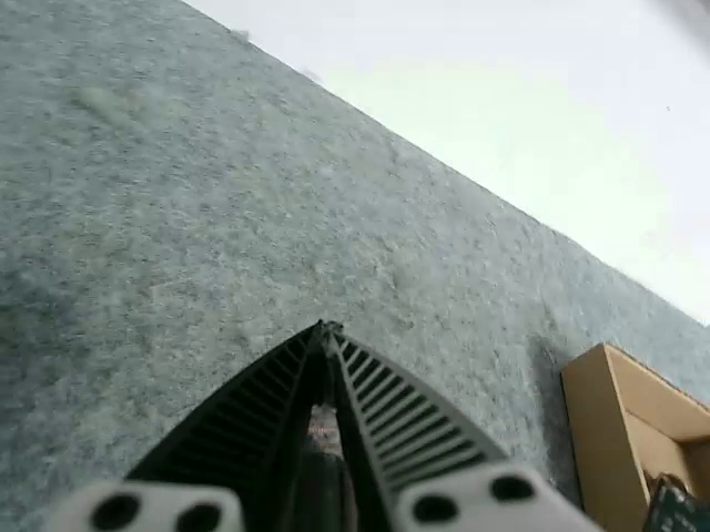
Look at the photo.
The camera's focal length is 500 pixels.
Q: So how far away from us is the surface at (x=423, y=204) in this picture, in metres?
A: roughly 0.421 m
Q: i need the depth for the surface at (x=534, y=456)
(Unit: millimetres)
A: roughly 305 mm
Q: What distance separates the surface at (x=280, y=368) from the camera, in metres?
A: roughly 0.120 m
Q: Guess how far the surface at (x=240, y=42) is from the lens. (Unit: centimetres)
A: roughly 40.8 cm
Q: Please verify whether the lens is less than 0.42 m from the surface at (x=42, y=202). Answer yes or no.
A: yes
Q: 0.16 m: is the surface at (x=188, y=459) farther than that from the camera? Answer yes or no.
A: no
